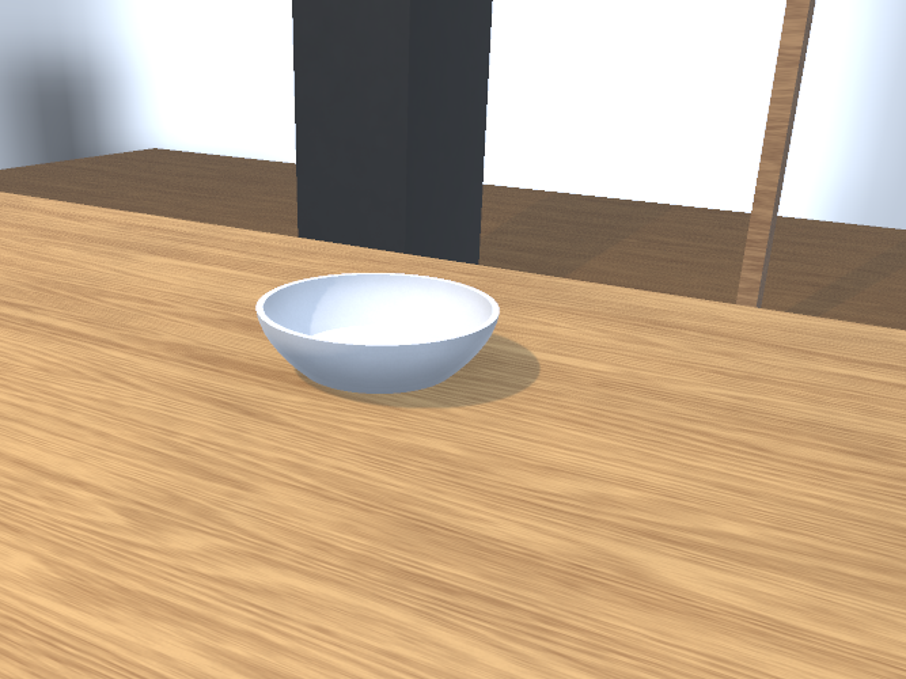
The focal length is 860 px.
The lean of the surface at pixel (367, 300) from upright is 32°.
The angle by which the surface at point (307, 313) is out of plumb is 34°.
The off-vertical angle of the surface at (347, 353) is 16°.
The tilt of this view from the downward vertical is 71°.
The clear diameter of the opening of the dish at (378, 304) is 8.7 centimeters.
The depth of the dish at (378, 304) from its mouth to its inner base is 1.9 centimeters.
